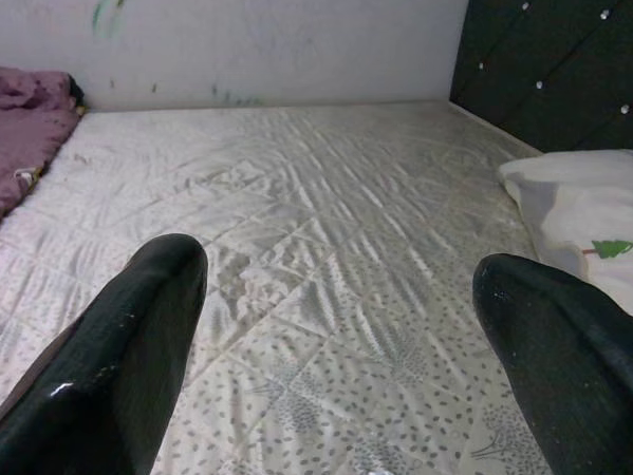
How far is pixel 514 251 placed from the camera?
757mm

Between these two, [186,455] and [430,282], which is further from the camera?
[430,282]

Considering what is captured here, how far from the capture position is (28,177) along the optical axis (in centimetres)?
85.0

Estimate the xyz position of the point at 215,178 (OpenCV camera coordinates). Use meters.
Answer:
(-0.219, -0.126, 0.922)

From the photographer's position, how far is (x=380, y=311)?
0.603 m

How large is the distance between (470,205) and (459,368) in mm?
454

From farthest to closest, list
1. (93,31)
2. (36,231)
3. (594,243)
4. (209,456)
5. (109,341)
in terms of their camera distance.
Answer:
1. (93,31)
2. (36,231)
3. (594,243)
4. (209,456)
5. (109,341)

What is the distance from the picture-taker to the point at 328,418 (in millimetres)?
460

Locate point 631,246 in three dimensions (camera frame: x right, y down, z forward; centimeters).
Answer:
(40.5, 1.2, 54.8)

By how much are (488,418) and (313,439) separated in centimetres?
19.5

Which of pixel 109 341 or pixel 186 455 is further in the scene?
pixel 186 455

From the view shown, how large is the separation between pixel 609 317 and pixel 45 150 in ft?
3.706

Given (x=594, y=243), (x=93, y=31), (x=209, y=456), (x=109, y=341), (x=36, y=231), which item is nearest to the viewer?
(x=109, y=341)

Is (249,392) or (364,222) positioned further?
(364,222)

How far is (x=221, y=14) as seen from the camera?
1.219 metres

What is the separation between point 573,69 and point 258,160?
0.796 metres

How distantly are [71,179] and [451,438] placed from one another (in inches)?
33.62

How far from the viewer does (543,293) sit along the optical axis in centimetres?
7.6

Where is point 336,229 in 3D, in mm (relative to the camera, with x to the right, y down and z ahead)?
(36, -14, 779)

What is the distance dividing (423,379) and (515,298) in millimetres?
461

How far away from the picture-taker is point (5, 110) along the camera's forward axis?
1.099m

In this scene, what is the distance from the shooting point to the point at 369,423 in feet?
1.496

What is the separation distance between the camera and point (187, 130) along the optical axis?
1153 millimetres
